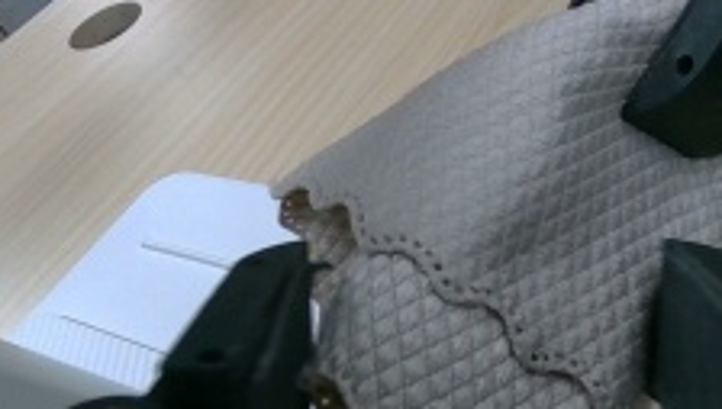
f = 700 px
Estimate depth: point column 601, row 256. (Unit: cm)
Maybe 10.2 centimeters.
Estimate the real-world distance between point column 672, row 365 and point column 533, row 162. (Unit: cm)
About 3.4 centimeters, straight-line.
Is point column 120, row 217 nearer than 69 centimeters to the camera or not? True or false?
true
